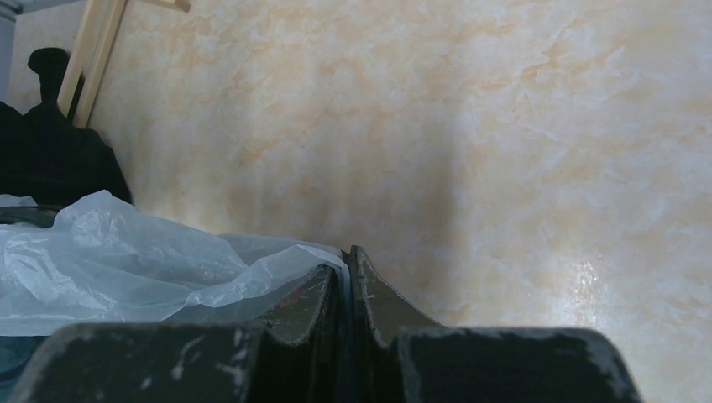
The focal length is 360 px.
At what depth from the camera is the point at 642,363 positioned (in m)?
0.279

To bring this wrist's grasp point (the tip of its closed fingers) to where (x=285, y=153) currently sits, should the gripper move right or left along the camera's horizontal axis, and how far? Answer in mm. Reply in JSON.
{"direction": "left", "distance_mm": 78}

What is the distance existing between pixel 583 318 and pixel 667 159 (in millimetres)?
142

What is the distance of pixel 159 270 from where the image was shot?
0.182 meters

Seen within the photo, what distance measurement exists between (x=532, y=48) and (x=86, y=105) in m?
0.608

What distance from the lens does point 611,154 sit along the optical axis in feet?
0.973

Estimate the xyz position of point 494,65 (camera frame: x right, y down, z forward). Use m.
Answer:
(0.129, -0.129, 0.336)

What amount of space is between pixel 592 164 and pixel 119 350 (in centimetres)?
35.0

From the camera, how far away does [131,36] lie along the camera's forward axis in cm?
53.4

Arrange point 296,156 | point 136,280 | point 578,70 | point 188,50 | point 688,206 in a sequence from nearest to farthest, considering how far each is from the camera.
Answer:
point 136,280, point 688,206, point 578,70, point 296,156, point 188,50

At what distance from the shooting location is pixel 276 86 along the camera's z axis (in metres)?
0.428

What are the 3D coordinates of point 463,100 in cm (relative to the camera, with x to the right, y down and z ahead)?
(10.2, -9.9, 34.5)

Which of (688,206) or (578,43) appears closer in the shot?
(688,206)

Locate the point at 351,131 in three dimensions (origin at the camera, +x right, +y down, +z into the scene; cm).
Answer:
(-0.5, -7.7, 38.7)

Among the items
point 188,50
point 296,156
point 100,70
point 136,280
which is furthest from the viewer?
point 100,70

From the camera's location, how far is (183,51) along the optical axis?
0.490 meters

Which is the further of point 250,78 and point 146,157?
point 146,157

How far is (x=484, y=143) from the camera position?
13.19 inches

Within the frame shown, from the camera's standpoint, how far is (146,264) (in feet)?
0.599

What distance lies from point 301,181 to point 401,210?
11.9 centimetres

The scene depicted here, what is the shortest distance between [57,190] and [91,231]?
0.334m

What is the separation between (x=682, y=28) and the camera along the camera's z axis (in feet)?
0.933

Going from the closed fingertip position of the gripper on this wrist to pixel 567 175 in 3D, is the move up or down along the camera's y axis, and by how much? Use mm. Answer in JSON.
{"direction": "up", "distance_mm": 45}

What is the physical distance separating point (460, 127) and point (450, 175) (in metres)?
0.047

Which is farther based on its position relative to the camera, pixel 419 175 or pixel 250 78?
pixel 250 78

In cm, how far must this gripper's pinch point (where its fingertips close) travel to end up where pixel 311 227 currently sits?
25.4

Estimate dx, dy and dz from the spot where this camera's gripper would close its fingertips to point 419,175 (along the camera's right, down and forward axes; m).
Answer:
(0.066, -0.048, 0.208)
